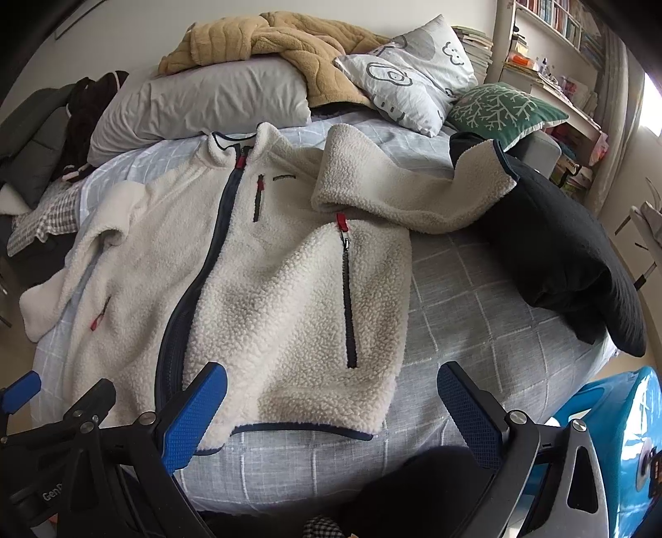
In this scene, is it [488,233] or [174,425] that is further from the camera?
[488,233]

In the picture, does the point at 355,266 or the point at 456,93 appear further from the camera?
the point at 456,93

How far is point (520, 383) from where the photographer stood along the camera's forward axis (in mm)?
213

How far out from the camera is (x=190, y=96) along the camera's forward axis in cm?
46.8

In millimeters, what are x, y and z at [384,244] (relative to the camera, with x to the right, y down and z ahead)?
(65, -56, 313)

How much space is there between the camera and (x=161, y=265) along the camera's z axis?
31.1cm

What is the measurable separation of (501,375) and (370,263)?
7.97 inches

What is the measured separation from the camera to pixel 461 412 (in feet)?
0.272

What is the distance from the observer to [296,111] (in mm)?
528

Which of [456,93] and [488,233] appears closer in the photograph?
[488,233]

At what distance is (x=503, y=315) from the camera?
0.258m

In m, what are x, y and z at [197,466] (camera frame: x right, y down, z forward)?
(-0.129, 0.169, 0.176)

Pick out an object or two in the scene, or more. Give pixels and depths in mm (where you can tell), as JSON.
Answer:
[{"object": "tan blanket", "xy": [281, 42]}, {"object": "green cushion", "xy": [504, 107], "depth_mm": 485}, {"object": "blue stool", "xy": [620, 422]}, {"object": "grey pillow", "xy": [198, 107], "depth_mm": 491}, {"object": "bed", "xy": [475, 314], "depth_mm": 267}, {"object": "black garment", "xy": [558, 252]}]

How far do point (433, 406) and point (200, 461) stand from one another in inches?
9.33

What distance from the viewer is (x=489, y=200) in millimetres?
261

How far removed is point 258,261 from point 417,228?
0.701ft

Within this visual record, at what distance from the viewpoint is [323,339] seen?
0.263 metres

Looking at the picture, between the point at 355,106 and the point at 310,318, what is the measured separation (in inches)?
28.89
